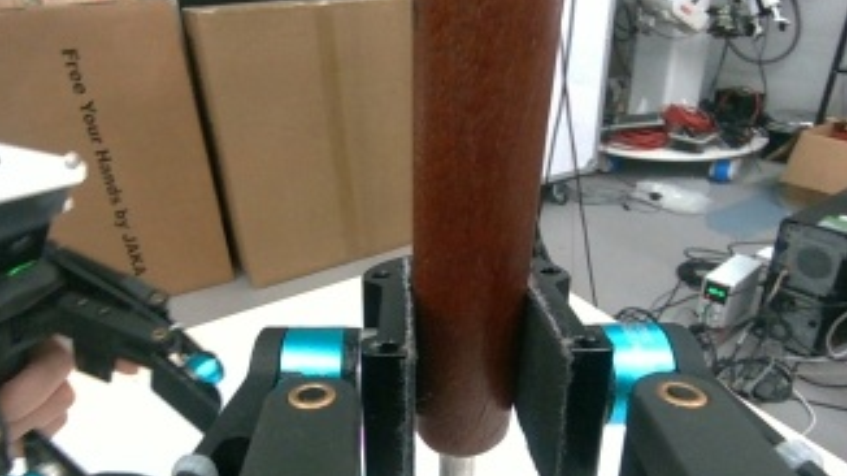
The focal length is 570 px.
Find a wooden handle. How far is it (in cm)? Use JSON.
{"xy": [484, 14], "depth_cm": 6.9}
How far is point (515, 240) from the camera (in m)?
0.083
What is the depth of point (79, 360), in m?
0.266
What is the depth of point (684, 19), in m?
2.460
